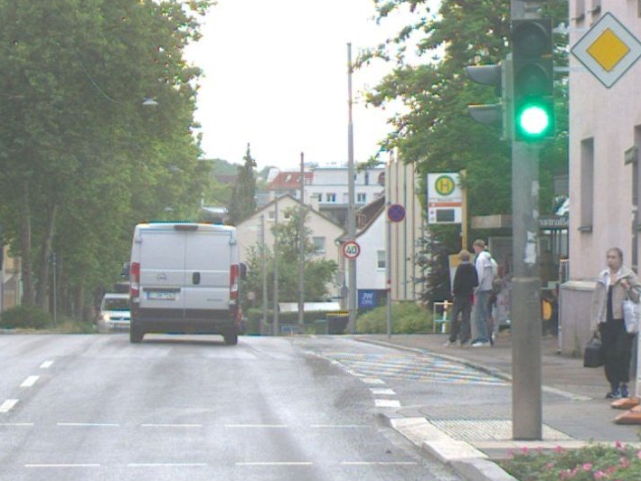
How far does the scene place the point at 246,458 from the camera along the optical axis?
2076cm

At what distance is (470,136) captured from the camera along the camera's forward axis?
67084 mm

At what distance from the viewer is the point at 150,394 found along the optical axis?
2908 centimetres

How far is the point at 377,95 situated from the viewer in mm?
69448

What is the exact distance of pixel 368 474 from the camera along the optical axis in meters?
19.4
